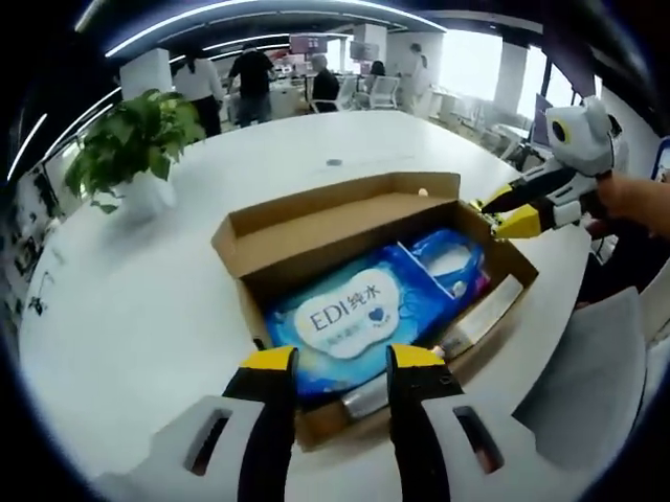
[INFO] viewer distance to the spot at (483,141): 2004 millimetres.
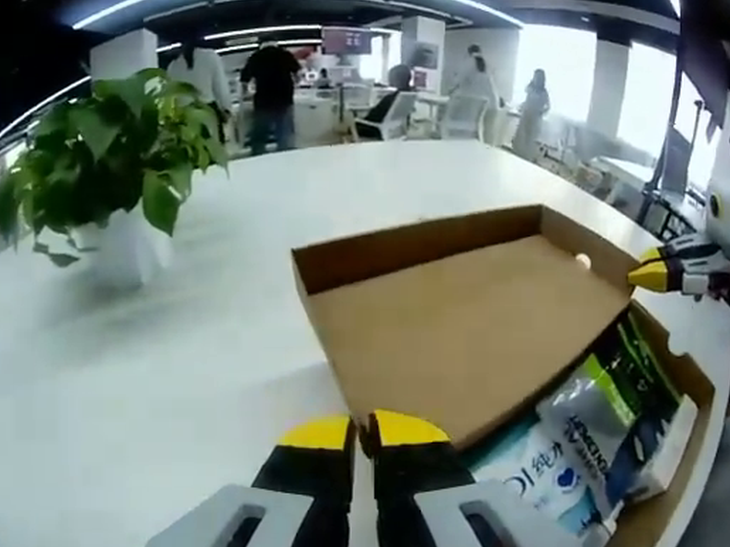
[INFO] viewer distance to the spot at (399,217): 512 millimetres.
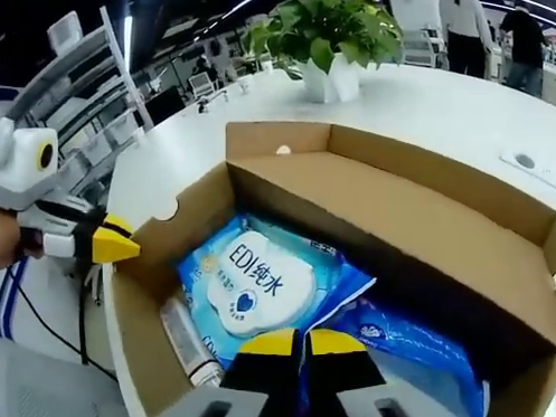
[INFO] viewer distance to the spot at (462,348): 75 millimetres.
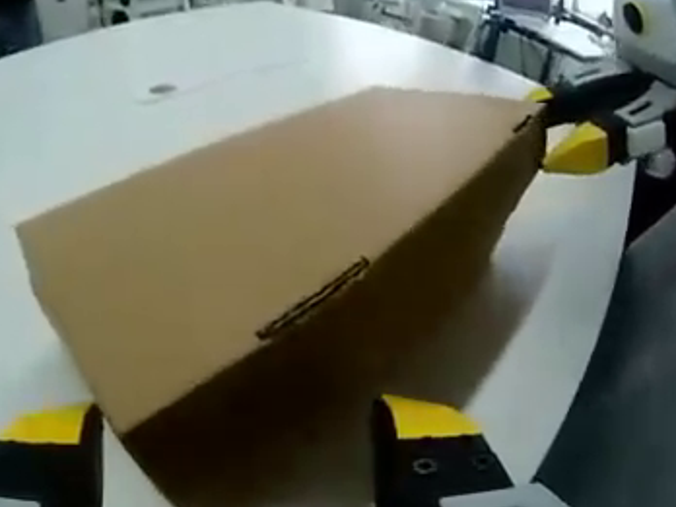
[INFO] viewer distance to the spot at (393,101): 241 millimetres.
